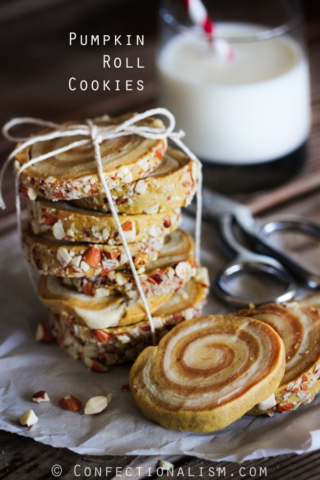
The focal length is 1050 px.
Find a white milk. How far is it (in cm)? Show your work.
Position in the image: (237, 96)
Edge pixels: (158, 70), (309, 119)
Size in the image = √((309 - 158)² + (119 - 70)²) = 159 px
Actual size ≈ 8.2 cm
Depth = focal length × actual size / size in the image = 1050 × 8.2 / 159 = 54.2 cm
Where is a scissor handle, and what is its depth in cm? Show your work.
Position in the image: (248, 266)
Edge pixels: (218, 232), (287, 301)
Size in the image = √((287 - 218)² + (301 - 232)²) = 98 px
Actual size ≈ 4.4 cm
Depth = focal length × actual size / size in the image = 1050 × 4.4 / 98 = 47.1 cm
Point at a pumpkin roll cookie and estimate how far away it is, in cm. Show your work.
Position in the image: (126, 335)
Edge pixels: (65, 350), (205, 301)
Size in the image = √((205 - 65)² + (350 - 301)²) = 148 px
Actual size ≈ 6.2 cm
Depth = focal length × actual size / size in the image = 1050 × 6.2 / 148 = 44.0 cm
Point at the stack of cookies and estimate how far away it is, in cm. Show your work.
Position in the image: (98, 245)
Edge pixels: (100, 119), (121, 360)
Size in the image = √((121 - 100)² + (360 - 119)²) = 242 px
Actual size ≈ 9.9 cm
Depth = focal length × actual size / size in the image = 1050 × 9.9 / 242 = 43.0 cm
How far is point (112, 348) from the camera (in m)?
0.431
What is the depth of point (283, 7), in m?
0.575
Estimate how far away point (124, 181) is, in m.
0.411
